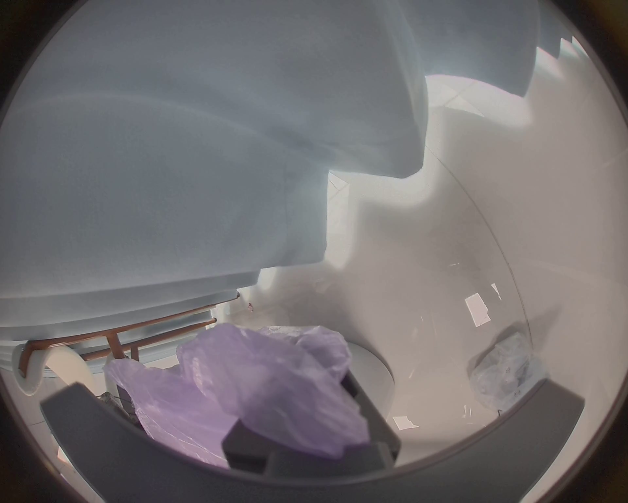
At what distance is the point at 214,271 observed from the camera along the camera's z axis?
0.456 ft

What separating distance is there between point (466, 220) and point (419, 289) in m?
0.109

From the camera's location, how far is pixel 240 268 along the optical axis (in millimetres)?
158

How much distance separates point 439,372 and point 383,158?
0.970 feet

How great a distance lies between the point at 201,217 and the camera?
12.0 centimetres

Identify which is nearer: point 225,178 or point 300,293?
point 225,178

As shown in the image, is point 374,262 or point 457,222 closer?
point 457,222

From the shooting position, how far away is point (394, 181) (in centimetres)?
21.8

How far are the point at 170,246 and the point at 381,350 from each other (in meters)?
0.303

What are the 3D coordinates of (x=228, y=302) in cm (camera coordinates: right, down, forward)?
(-30.6, 18.3, 56.2)

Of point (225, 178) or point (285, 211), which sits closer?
point (225, 178)

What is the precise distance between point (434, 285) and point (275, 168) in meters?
0.243

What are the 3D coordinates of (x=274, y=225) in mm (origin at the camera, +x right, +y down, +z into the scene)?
(-41, -28, 177)

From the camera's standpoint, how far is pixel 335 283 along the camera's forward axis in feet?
0.939

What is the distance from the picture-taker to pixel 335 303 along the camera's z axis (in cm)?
28.8

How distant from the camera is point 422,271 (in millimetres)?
202

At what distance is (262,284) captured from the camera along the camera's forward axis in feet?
1.355

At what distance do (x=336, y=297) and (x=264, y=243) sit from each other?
172 millimetres

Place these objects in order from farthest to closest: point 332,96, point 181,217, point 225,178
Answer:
point 225,178, point 181,217, point 332,96

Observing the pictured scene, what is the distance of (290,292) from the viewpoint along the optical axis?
354mm

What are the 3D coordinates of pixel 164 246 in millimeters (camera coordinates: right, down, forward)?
(-110, -4, 100)

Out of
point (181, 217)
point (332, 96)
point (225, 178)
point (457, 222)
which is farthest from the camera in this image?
point (457, 222)

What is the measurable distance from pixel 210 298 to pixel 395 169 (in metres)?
0.470
